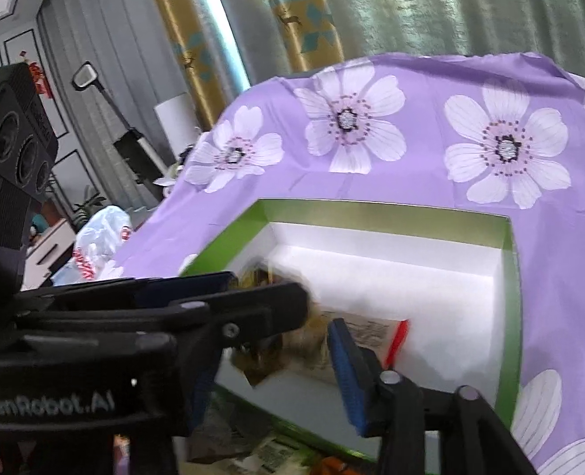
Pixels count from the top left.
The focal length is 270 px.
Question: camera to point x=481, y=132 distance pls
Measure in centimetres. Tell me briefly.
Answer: The z-distance from the camera to point x=481, y=132 is 34.2 cm.

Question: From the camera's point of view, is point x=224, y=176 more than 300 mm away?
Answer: yes

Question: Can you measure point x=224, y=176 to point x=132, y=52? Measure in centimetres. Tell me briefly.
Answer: Going straight from point x=224, y=176 to point x=132, y=52 covers 120.1 cm.

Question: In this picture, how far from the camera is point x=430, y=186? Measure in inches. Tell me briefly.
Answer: The z-distance from the camera to point x=430, y=186 is 14.9 in.

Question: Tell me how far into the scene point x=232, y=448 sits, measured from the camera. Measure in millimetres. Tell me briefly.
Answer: The distance from the camera to point x=232, y=448 is 144 mm.

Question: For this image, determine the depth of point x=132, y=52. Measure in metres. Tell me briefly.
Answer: The distance between the lens and point x=132, y=52 is 1.030 m.

